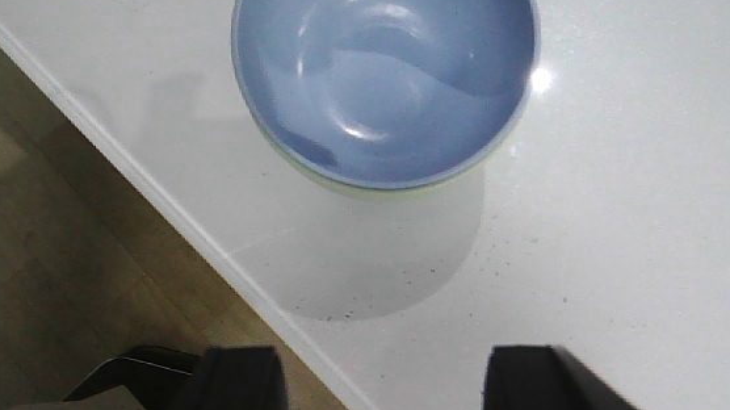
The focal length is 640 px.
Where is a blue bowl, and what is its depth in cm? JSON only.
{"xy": [384, 33], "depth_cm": 33.9}
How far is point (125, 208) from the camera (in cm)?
128.8
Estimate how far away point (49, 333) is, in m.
1.221
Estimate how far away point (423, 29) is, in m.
0.338
